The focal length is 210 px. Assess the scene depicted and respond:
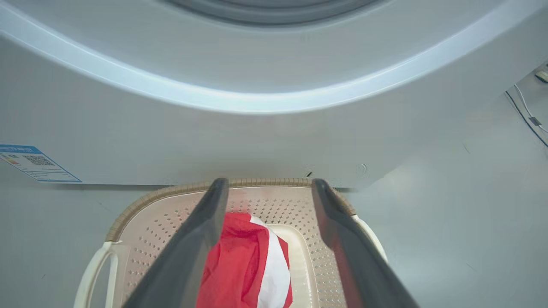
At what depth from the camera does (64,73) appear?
5.47 inches

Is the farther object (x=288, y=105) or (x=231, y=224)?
(x=231, y=224)

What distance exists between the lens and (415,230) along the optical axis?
1.377ft

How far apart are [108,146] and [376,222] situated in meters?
0.45

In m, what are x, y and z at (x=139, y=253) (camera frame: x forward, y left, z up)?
(0.244, 0.161, -0.125)

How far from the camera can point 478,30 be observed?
0.15 metres

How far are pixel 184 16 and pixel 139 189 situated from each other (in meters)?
0.30

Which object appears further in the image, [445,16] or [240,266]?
[240,266]

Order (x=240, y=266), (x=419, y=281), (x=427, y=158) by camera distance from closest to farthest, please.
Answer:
(x=240, y=266) → (x=419, y=281) → (x=427, y=158)

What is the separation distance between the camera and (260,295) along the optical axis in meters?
0.22

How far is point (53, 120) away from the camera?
17.9 centimetres

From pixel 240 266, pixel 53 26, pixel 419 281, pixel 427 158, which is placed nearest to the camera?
pixel 53 26

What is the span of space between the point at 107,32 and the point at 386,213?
0.50m

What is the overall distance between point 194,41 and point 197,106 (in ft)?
0.18

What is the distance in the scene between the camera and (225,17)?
140 mm

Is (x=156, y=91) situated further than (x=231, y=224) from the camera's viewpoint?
No

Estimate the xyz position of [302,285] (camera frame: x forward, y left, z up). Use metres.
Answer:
(0.312, -0.044, -0.207)

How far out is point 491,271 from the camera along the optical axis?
41.2cm

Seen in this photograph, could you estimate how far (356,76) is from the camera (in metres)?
0.19

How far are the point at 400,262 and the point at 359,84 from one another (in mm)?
359

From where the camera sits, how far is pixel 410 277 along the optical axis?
365 millimetres

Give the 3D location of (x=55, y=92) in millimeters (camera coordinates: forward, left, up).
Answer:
(152, 169, 45)

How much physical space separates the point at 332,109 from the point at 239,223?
0.558 feet
